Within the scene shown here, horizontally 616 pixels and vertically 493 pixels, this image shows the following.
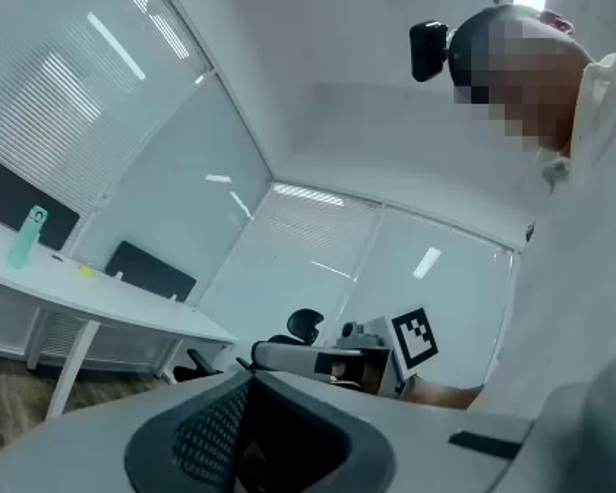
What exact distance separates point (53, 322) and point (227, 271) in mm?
1471

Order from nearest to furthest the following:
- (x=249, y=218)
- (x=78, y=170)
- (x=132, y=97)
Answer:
(x=78, y=170) → (x=132, y=97) → (x=249, y=218)

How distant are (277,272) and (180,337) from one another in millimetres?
1003

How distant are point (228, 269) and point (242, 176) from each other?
894 mm

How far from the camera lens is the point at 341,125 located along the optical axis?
2.520 m

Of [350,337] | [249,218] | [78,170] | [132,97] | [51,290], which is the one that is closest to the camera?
[350,337]

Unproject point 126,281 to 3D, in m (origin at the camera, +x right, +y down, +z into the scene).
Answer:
(-1.191, 0.220, 1.135)

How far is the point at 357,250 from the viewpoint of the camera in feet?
6.092

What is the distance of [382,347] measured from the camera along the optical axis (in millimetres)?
198

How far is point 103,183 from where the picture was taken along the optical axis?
879 mm

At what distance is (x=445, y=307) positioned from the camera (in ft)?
5.120

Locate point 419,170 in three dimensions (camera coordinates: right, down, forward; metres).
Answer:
(1.082, -0.729, 2.084)

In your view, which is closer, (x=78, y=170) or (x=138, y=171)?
(x=78, y=170)

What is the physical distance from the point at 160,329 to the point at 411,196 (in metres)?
2.156

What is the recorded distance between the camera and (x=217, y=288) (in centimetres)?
191.2

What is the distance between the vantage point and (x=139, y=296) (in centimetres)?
108.4

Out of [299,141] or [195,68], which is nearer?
[195,68]

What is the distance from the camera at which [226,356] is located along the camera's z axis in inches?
60.85

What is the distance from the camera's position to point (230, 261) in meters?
2.021

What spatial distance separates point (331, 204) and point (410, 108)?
65.08 inches

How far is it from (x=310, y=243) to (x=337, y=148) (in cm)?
115.0

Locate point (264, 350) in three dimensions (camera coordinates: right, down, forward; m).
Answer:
(-0.032, 0.081, 0.158)
